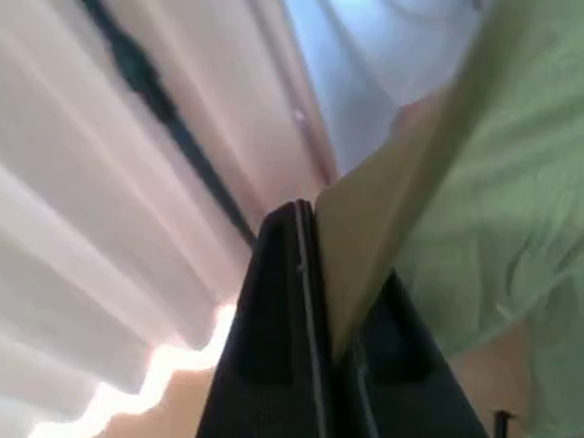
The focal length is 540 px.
Between the point at column 212, row 255 and the point at column 20, row 88, the one lying at greater depth is the point at column 212, row 255.
The segment joining the point at column 37, row 371 and the point at column 212, row 255 has a length of 17.3 inches.
The camera sees the point at column 37, row 412 at a depth of 47.0 inches.
The point at column 247, row 174 is at a depth of 39.8 inches.
